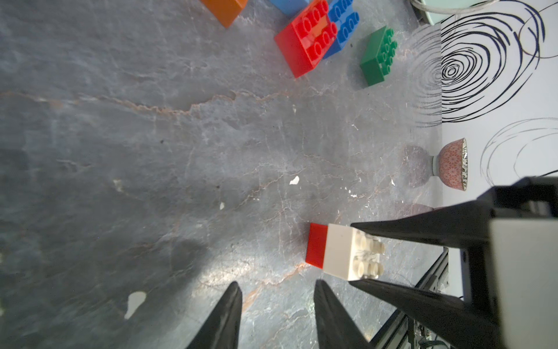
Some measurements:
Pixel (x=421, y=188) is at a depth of 419 mm.
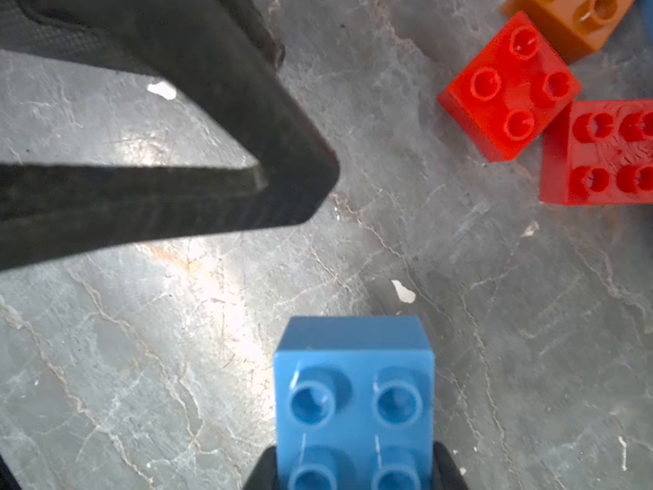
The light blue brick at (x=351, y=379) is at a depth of 77 mm.
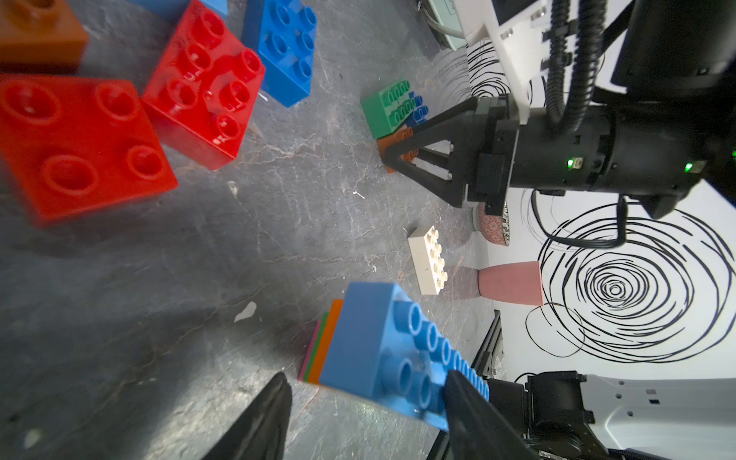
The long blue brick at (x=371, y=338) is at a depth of 75 mm.
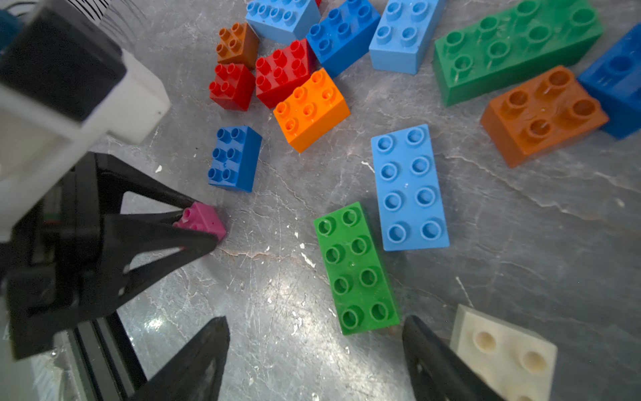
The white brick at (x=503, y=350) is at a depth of 94 mm.
